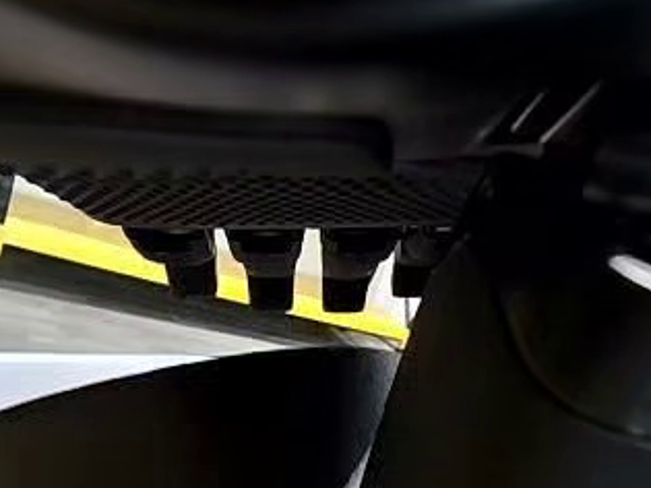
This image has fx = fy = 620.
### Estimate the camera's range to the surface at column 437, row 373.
Maybe 0.070 m.

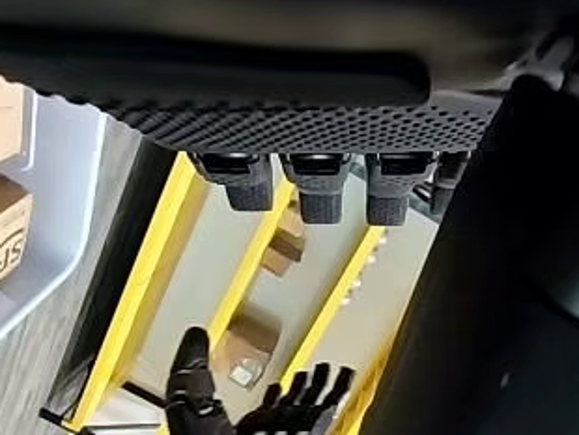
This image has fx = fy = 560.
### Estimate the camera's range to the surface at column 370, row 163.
Maybe 0.142 m.

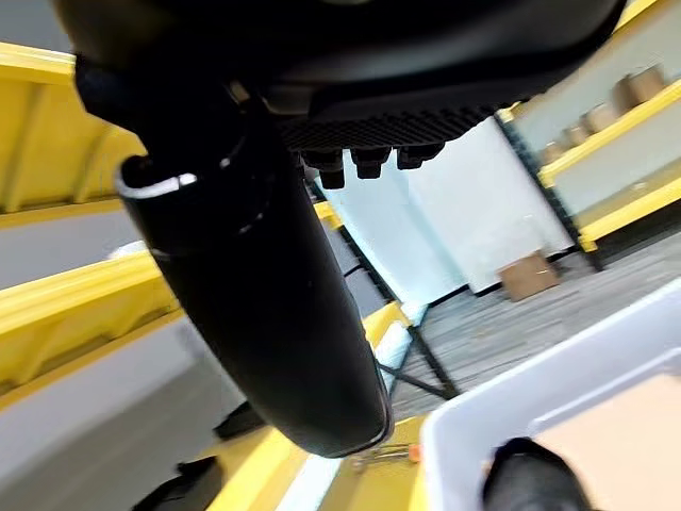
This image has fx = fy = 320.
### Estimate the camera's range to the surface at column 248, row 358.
Maybe 0.070 m.

